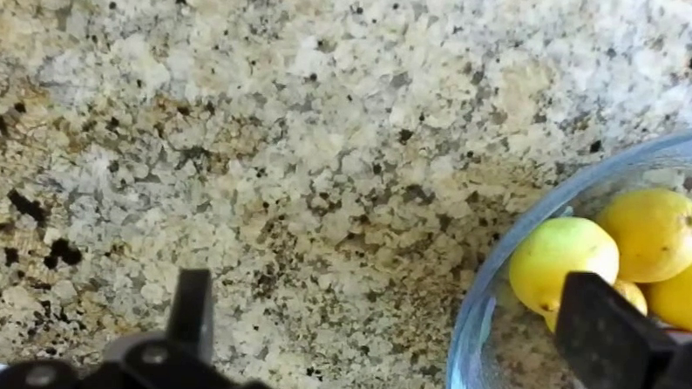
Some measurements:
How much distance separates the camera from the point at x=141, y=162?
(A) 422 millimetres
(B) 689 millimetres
A
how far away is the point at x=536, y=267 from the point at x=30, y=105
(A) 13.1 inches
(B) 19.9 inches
A
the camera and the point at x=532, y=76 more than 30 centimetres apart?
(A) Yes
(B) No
A
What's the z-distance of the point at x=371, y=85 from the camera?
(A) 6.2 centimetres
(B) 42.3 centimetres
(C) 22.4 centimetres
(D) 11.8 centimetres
B
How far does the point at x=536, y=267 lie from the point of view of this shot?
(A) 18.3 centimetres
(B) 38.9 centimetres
B
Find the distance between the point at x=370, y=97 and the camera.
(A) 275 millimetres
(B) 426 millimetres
B
